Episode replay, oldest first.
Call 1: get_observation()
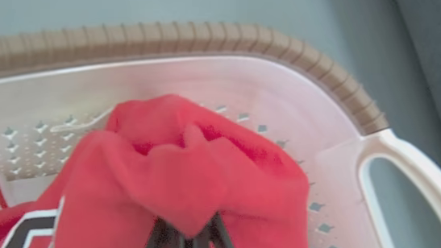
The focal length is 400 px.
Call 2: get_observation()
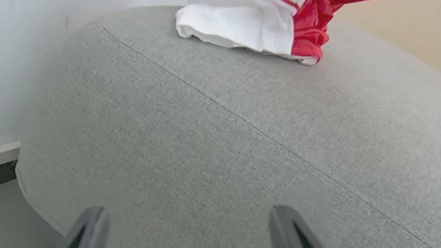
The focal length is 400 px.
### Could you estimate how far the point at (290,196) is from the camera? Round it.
31 cm

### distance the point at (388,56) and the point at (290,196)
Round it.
41 cm

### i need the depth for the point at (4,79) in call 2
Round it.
50 cm

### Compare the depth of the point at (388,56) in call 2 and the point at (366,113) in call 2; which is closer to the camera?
the point at (366,113) in call 2

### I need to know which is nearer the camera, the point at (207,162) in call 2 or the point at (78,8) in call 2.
the point at (207,162) in call 2

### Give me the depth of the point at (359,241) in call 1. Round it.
19 cm

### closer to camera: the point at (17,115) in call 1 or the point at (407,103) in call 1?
the point at (17,115) in call 1

